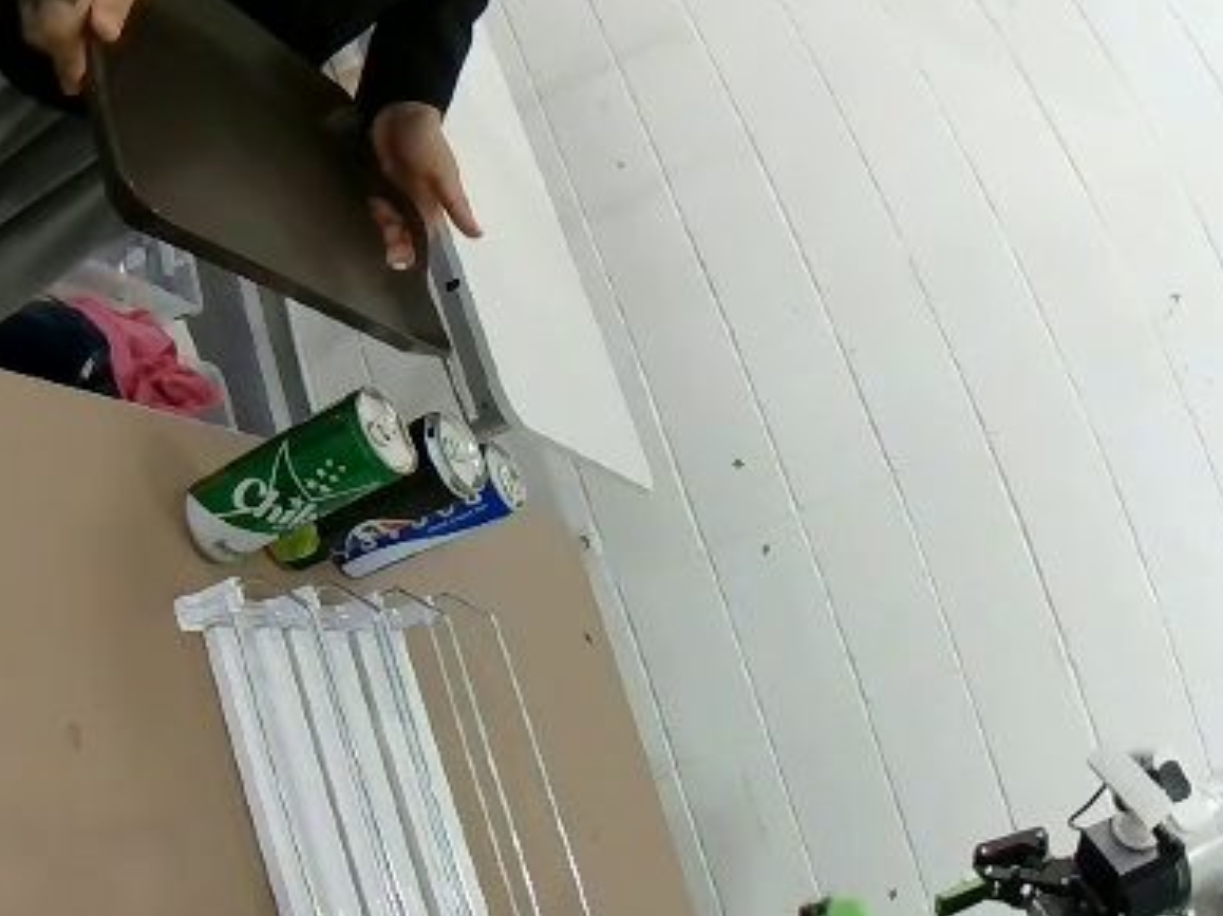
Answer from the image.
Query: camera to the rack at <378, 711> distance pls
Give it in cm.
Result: Maybe 73.2 cm.
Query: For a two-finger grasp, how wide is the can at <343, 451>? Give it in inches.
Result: The can at <343, 451>: about 1.9 in.
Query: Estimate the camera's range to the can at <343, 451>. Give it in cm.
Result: 58.3 cm.
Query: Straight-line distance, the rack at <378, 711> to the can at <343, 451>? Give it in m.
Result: It comes to 0.210 m.
